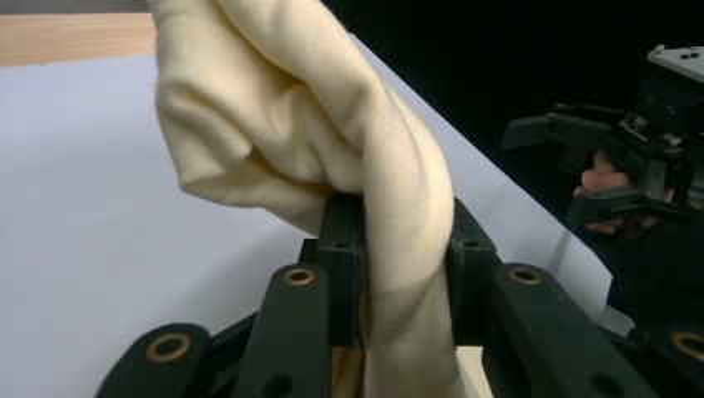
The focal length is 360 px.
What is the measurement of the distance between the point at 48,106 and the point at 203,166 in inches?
10.56

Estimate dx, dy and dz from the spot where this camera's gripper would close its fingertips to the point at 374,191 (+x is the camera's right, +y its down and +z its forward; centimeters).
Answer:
(-0.5, -0.9, -3.6)

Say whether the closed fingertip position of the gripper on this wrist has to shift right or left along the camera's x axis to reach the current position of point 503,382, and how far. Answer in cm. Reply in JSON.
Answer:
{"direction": "right", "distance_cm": 1.9}

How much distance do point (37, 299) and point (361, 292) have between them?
20.9 cm

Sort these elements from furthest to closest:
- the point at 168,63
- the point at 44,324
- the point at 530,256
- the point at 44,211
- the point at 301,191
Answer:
the point at 530,256, the point at 44,211, the point at 44,324, the point at 301,191, the point at 168,63

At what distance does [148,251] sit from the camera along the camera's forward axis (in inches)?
9.22

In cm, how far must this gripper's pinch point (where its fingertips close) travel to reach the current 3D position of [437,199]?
3.3

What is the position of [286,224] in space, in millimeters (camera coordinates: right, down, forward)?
(-53, 21, 293)

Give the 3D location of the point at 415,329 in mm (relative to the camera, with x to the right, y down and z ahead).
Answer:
(14, 28, 78)

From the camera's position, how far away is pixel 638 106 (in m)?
0.271

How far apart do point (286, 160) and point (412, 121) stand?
3.3cm

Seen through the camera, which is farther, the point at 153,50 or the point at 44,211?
the point at 153,50

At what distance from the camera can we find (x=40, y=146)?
0.808 ft

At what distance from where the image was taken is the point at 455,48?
91.1 cm

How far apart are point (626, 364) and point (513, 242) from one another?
39.2 cm

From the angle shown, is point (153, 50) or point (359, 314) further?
point (153, 50)

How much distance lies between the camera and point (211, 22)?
7.7cm

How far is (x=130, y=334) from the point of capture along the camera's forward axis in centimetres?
20.2

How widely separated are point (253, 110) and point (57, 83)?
298 mm

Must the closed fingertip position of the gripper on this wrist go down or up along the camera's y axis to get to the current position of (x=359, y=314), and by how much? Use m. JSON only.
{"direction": "down", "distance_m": 0.019}

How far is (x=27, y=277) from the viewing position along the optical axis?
7.80 inches

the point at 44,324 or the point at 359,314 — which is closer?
the point at 359,314

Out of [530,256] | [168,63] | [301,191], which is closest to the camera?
[168,63]

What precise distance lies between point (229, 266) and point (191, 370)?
21.0 cm

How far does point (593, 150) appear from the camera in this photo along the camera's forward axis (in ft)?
1.002

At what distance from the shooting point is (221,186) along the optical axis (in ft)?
0.307

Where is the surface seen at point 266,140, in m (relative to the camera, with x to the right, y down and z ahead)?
(-0.021, -0.014, 0.087)
